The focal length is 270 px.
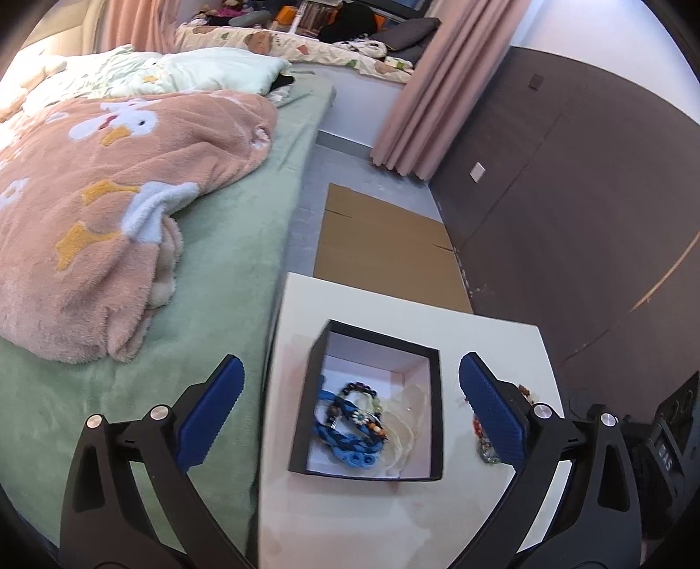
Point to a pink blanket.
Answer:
(109,197)

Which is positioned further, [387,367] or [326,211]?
[326,211]

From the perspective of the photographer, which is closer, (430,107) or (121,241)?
(121,241)

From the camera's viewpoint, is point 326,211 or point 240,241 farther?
point 326,211

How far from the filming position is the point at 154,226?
20.4cm

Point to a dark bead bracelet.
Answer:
(363, 387)

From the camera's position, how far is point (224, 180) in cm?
34.3

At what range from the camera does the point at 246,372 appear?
0.218 meters

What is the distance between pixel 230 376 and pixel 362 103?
66.64 inches

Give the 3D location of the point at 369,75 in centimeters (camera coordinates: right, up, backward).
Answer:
(10.9, 118.9, -121.8)

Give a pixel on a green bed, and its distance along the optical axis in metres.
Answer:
[227,263], 0.275 metres

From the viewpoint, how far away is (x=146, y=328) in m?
0.194

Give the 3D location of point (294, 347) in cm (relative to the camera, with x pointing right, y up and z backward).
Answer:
(-5.2, -6.2, -24.3)

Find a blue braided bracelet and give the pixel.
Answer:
[350, 441]

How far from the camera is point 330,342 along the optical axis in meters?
0.227

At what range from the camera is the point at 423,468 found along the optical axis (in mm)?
172

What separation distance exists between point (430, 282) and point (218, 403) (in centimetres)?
109.3

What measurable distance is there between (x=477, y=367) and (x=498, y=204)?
47.19 inches

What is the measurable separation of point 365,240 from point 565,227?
796mm

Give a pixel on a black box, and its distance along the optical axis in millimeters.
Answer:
(433, 393), 207 millimeters

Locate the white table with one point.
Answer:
[394, 516]

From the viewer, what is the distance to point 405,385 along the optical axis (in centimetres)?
25.2

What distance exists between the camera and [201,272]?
0.255 metres
